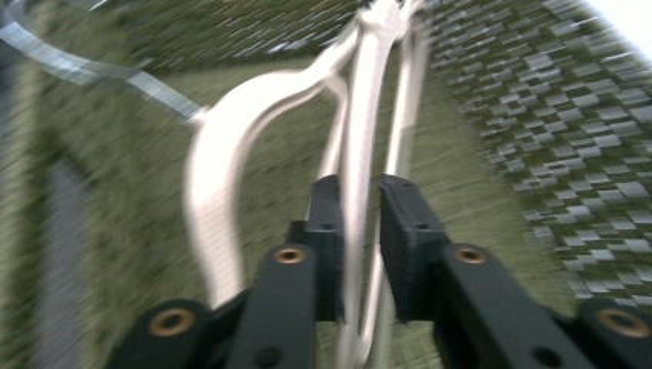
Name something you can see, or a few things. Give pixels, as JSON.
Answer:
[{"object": "white hanger", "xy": [362, 116]}]

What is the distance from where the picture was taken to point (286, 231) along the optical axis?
0.215 meters

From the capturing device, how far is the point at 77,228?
0.430ft

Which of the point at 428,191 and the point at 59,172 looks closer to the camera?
the point at 59,172

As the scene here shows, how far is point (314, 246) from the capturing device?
76mm

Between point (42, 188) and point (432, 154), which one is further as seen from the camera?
point (432, 154)

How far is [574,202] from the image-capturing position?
0.651ft

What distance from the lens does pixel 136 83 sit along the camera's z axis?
0.247 meters

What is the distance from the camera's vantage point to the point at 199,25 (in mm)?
245

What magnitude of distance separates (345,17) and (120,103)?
7.25 inches

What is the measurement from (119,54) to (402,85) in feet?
0.704

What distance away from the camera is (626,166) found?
166 mm

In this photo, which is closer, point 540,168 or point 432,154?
point 540,168

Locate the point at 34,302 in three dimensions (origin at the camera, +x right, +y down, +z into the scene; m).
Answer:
(-0.080, 0.033, 0.091)

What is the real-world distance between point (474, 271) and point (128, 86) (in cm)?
24.2

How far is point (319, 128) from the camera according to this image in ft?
0.844

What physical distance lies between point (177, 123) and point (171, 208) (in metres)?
0.069

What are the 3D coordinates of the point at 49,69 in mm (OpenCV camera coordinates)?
(-102, -42, 122)
